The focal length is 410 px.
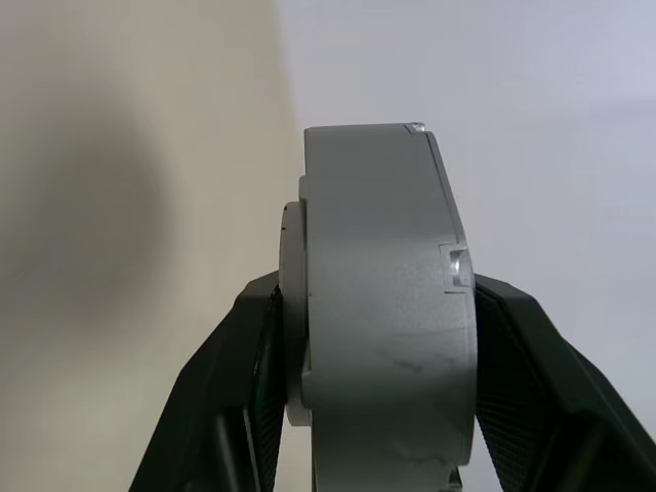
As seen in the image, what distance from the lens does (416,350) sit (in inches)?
2.70

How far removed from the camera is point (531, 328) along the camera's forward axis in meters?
0.069

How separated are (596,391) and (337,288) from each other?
0.137 ft

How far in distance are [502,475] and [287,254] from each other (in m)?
0.058

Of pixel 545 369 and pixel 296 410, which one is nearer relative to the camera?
pixel 545 369

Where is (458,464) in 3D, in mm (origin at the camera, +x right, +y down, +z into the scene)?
(25, 40, 77)

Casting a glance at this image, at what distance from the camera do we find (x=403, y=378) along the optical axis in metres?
0.069

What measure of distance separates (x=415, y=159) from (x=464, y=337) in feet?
0.132

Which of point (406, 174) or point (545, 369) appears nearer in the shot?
point (545, 369)

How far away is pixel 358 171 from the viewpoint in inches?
3.38

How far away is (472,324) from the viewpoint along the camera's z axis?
0.070 meters

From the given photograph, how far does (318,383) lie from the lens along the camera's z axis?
69mm

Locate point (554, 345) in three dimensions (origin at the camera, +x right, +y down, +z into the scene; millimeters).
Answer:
(37, 15, 66)

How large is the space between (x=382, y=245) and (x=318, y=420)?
33 mm

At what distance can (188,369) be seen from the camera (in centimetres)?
6.8

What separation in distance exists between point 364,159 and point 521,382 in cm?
5.2

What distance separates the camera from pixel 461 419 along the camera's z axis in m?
0.071

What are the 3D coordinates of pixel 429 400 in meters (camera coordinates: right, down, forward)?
(0.018, 0.025, 0.070)

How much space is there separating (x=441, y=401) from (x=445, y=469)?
1.7 centimetres

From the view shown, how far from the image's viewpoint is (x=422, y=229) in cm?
7.6
